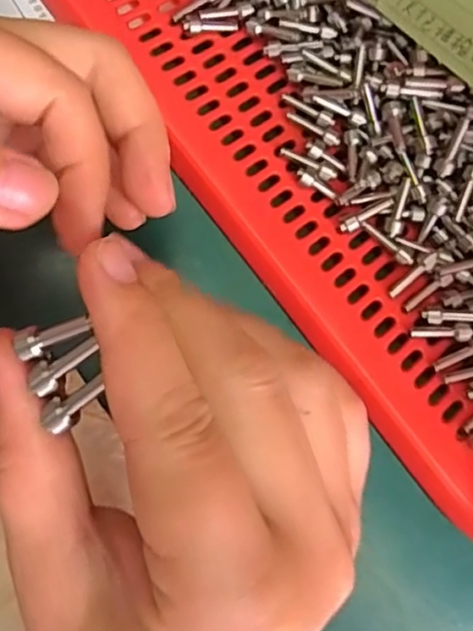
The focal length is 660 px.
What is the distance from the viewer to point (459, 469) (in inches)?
9.51

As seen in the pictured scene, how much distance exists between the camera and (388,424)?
0.798ft

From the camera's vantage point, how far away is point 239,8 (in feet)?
0.82

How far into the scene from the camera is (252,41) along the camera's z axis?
253 mm

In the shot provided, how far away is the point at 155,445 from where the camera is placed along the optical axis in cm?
13.1

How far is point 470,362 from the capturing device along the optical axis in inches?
9.74

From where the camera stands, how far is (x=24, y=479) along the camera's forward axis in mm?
149

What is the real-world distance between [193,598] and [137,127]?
4.57 inches

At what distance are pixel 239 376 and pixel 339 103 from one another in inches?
5.70

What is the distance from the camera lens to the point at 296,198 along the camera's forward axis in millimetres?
247

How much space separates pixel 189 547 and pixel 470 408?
149 millimetres

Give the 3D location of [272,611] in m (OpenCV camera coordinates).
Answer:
(0.006, 0.053, 0.130)

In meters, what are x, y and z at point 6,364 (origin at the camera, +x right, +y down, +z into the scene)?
(-0.052, 0.010, 0.148)

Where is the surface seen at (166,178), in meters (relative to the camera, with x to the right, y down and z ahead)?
(-0.020, -0.039, 0.178)

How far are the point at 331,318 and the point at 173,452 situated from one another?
4.82 inches

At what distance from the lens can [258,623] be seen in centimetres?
12.9
